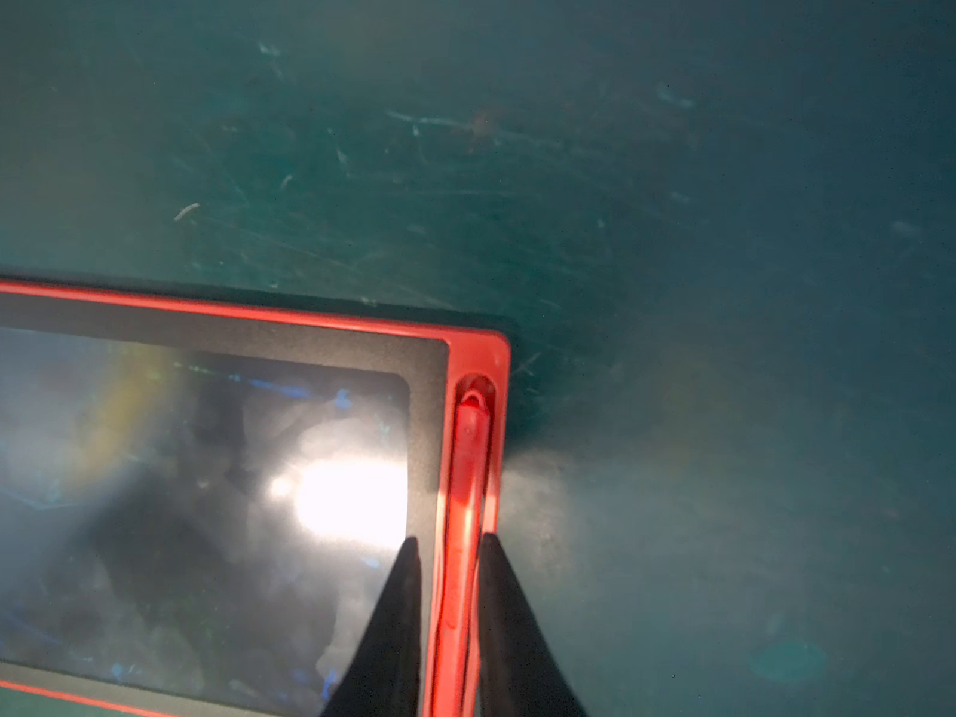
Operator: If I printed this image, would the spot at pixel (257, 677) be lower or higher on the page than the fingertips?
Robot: Lower
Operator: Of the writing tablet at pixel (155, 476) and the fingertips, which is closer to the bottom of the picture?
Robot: The fingertips
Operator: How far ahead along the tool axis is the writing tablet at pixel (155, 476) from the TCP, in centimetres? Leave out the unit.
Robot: 3.1
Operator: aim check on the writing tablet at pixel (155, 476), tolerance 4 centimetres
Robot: Nope
